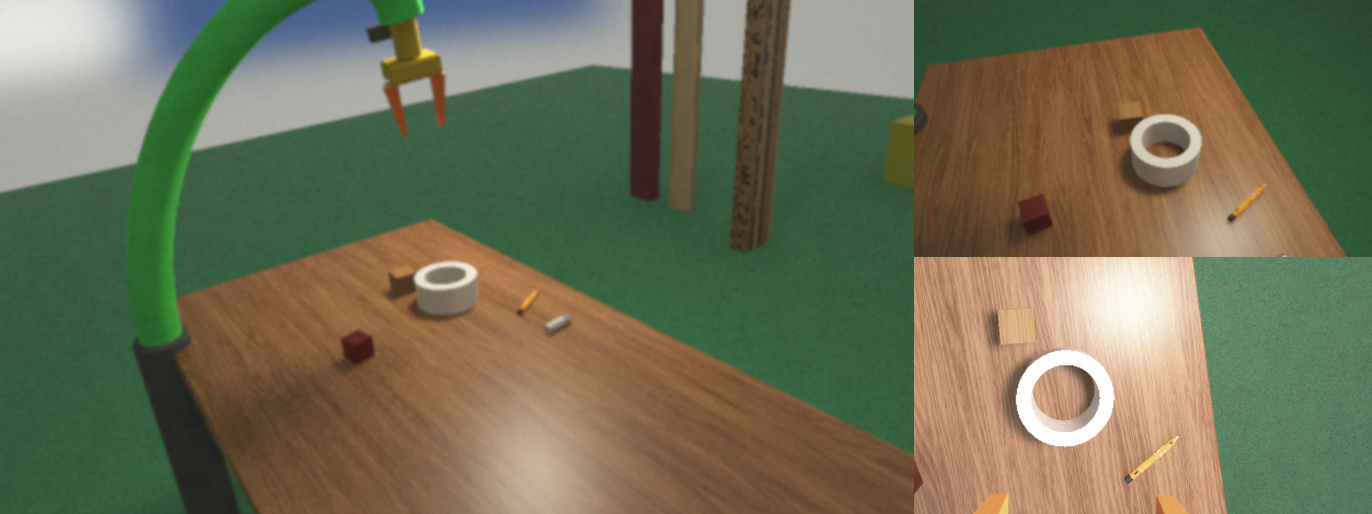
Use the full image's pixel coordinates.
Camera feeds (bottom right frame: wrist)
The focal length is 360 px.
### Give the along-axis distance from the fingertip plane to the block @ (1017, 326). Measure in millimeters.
259 mm

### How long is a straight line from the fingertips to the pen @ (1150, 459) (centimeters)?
33.0 cm

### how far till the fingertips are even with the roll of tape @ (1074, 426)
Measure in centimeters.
26.7 cm

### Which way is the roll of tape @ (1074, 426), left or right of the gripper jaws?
left

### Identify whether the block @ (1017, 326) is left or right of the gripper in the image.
left

